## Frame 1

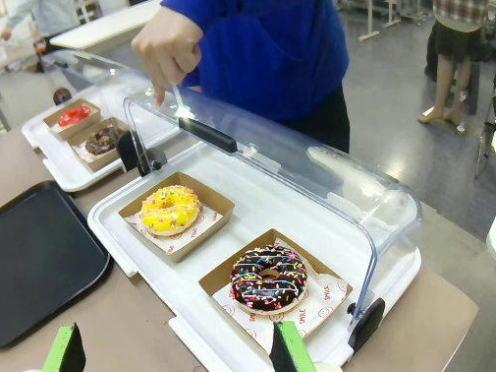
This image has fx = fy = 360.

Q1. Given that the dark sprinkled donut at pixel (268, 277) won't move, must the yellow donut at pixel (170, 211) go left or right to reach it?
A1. right

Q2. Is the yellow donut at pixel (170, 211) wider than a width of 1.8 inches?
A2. yes

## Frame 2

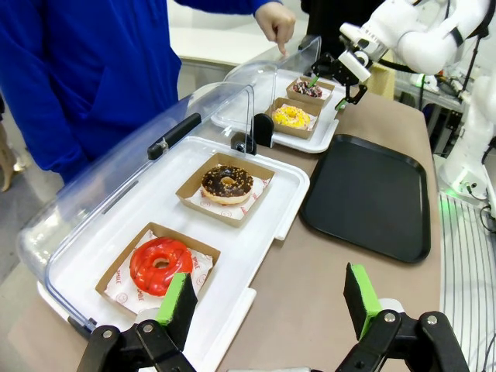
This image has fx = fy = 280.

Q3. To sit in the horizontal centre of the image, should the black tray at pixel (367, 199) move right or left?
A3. left

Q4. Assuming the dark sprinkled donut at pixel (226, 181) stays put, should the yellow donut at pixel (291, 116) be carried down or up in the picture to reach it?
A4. down

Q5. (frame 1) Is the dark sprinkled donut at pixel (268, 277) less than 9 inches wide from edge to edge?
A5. yes

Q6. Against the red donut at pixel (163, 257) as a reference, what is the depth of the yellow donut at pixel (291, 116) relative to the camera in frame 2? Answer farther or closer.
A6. farther

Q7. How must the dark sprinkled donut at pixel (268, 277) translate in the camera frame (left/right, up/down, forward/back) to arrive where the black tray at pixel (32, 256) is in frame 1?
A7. 15.1 inches left, 0.2 inches up, 6.5 inches forward

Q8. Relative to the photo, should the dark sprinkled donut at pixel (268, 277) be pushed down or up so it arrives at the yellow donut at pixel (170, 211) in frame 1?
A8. up

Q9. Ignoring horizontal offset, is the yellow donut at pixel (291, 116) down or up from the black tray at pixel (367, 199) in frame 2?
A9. up

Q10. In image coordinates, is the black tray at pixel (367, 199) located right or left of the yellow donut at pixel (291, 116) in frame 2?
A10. right

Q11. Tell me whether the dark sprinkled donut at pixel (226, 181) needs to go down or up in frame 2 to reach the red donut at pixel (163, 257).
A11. down

